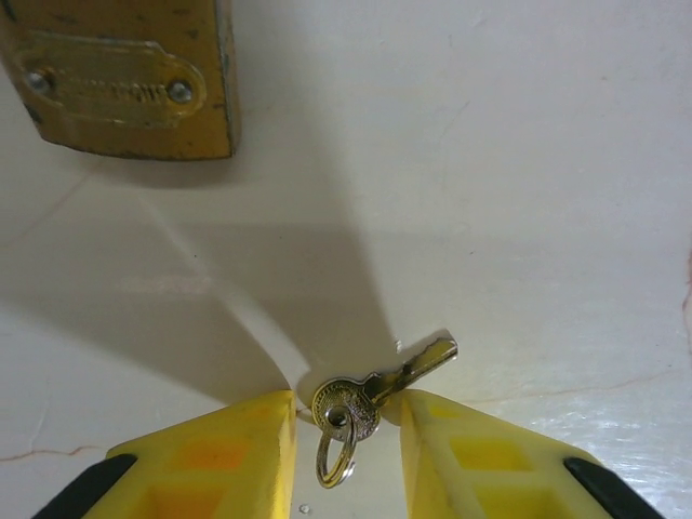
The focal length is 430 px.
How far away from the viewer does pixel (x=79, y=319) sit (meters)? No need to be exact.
0.08 m.
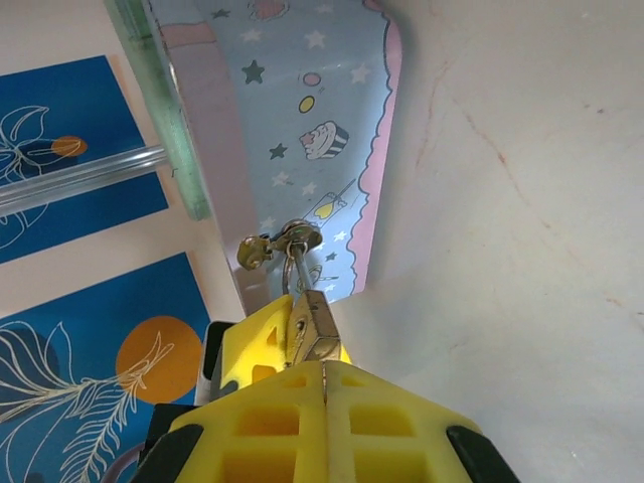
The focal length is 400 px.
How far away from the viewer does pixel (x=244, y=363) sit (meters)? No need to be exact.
0.14 m.
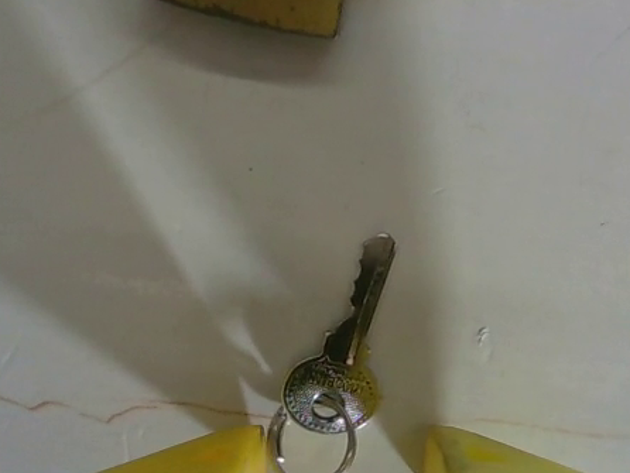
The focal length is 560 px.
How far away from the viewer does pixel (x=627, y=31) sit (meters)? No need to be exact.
0.07 m.
